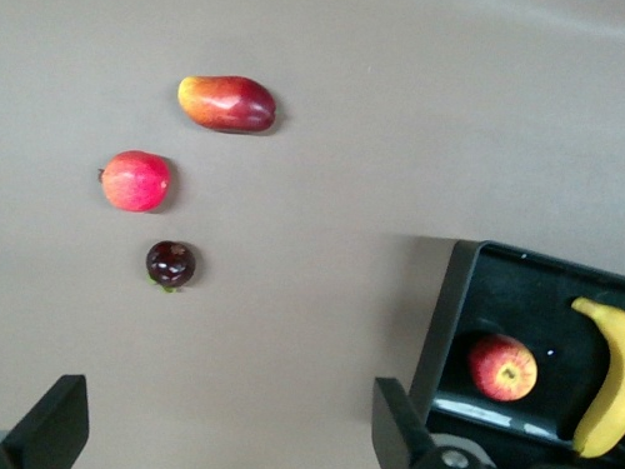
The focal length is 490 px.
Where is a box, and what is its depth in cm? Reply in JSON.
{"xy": [504, 289], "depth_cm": 60.0}
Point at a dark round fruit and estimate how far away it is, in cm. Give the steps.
Position in the image: (171, 260)
Endpoints: (146, 265), (195, 265)
Apparent size = 195 - 146 = 49 px
Actual size ~ 5.9 cm
Distance from the camera = focal length * actual size / apparent size = 490 * 5.9 / 49 = 59.0 cm
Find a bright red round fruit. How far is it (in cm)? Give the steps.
Position in the image: (135, 179)
Endpoints: (100, 180), (169, 180)
Apparent size = 169 - 100 = 69 px
Actual size ~ 8.1 cm
Distance from the camera = focal length * actual size / apparent size = 490 * 8.1 / 69 = 57.5 cm
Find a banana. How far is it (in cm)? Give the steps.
Position in the image: (615, 408)
Endpoints: (613, 306), (614, 445)
Apparent size = sqrt((614 - 613)**2 + (445 - 306)**2) = 139 px
Actual size ~ 16.0 cm
Distance from the camera = focal length * actual size / apparent size = 490 * 16.0 / 139 = 56.4 cm
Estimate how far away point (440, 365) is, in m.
0.518
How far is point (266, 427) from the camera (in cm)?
64.7
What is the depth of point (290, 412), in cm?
64.2
